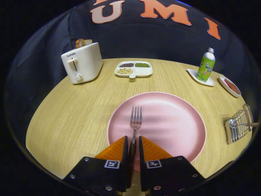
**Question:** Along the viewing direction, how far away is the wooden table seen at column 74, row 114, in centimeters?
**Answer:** 20.4

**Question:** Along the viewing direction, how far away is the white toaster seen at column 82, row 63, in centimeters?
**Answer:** 25.6

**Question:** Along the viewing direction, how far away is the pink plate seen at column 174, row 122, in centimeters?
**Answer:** 17.2

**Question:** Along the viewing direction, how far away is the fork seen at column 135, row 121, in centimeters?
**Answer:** 18.0

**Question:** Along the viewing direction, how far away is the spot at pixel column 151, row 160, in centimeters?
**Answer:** 7.1

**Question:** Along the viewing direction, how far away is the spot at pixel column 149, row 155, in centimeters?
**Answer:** 8.1

